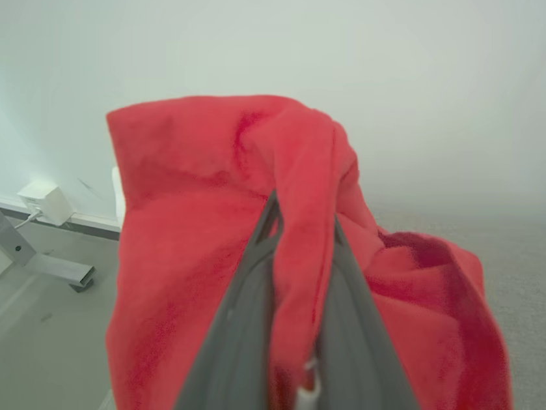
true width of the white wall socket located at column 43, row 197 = 11.2 cm
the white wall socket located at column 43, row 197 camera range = 67.7 cm
